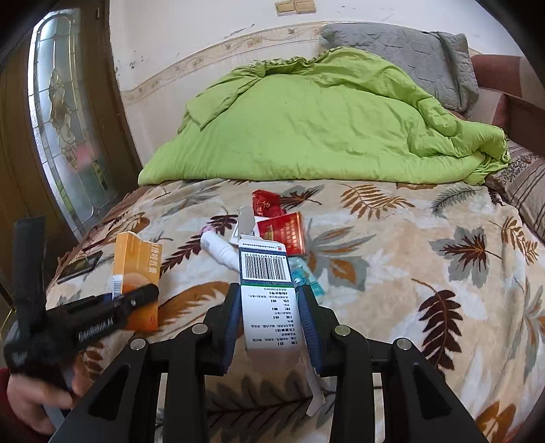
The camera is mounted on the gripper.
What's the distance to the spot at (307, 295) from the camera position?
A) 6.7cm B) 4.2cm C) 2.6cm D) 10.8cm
D) 10.8cm
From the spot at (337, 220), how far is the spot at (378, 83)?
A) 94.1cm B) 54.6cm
B) 54.6cm
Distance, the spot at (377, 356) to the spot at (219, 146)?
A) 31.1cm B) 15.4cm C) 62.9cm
C) 62.9cm
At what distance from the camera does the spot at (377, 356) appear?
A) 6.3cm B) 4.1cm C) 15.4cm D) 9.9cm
A) 6.3cm
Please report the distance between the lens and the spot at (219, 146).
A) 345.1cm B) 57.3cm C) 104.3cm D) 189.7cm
B) 57.3cm
